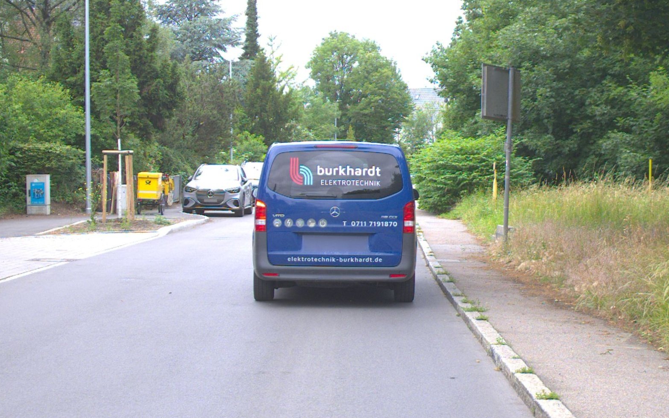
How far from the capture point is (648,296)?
14133 millimetres

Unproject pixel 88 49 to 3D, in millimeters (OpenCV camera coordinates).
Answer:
(-7704, -4948, 46079)

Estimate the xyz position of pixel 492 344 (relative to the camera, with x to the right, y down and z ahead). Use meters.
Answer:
(1.38, 1.17, 12.81)

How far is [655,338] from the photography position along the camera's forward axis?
13.1 metres

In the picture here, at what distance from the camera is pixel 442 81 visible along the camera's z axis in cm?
6120

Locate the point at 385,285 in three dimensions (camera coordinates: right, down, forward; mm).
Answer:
(554, 814, 15870)

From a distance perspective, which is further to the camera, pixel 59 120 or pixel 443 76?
pixel 443 76

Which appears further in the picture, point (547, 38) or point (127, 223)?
point (547, 38)

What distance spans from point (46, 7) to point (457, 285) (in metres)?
33.3

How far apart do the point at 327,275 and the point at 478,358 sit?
3.95 metres

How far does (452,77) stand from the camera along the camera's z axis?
200 ft

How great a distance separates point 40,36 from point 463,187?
17.3 metres

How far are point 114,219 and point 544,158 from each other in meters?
17.1

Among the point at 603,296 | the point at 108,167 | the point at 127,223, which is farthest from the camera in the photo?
the point at 108,167

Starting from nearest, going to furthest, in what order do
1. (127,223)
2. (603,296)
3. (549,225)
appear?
1. (603,296)
2. (549,225)
3. (127,223)

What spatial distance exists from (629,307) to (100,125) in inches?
1157

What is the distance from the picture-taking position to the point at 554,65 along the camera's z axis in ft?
163

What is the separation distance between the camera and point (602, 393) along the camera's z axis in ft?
31.6

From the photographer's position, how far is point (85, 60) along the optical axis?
45982 millimetres

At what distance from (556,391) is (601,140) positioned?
40.5 meters

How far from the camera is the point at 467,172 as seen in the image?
47.3m

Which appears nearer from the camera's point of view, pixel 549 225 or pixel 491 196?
pixel 549 225

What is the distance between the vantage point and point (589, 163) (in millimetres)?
49451
